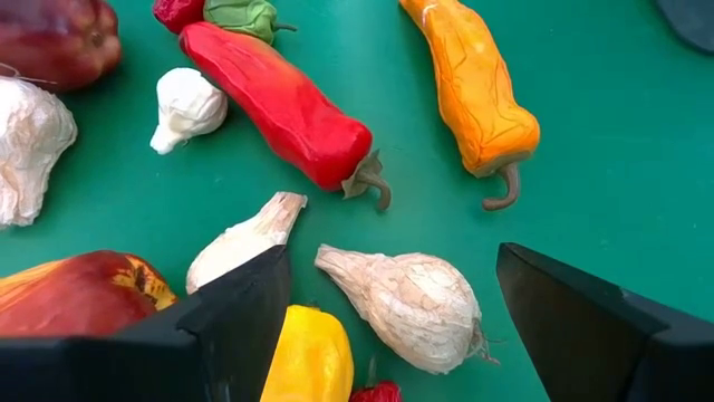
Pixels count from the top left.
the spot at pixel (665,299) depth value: 16.7 centimetres.
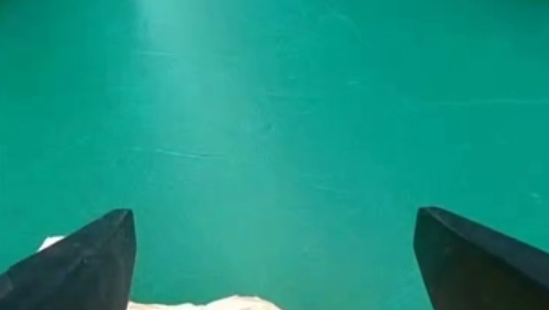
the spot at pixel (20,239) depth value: 17.8 centimetres.
